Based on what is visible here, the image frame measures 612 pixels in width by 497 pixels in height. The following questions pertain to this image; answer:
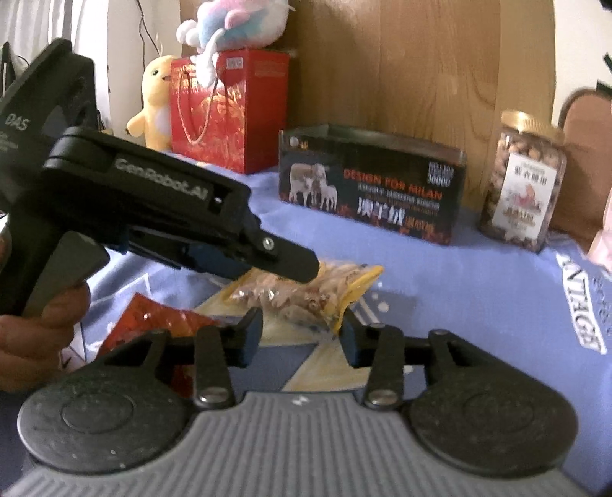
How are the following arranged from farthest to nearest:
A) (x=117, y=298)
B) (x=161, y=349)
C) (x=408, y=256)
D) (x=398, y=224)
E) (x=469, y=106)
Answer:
(x=469, y=106)
(x=398, y=224)
(x=408, y=256)
(x=117, y=298)
(x=161, y=349)

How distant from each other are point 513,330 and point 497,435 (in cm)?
16.3

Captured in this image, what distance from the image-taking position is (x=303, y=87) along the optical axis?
435 millimetres

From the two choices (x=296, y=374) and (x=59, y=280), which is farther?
(x=296, y=374)

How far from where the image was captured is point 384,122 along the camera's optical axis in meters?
0.393

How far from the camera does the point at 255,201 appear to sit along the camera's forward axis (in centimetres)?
31.7

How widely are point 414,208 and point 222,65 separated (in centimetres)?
33.5

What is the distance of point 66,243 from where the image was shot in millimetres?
101

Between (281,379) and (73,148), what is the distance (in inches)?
5.47

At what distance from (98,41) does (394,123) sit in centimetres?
79.8

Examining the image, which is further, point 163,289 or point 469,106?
point 469,106

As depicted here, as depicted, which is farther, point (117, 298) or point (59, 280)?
point (117, 298)

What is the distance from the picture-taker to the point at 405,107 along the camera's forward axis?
36.3 centimetres

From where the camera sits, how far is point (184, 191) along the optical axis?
8.9 centimetres

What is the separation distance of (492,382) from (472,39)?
1.354 ft

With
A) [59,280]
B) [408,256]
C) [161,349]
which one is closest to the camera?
[161,349]

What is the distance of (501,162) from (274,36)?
0.364 metres

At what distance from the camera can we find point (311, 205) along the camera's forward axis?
1.033 feet

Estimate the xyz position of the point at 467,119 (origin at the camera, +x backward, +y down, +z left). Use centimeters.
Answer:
(-32.0, -17.5, -23.8)

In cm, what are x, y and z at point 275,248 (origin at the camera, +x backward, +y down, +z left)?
(-13.0, 0.1, 1.0)

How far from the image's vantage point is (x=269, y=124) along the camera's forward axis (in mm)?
418

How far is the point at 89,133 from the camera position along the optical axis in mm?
73

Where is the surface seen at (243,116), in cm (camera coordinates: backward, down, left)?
(-37.4, -18.4, 7.7)
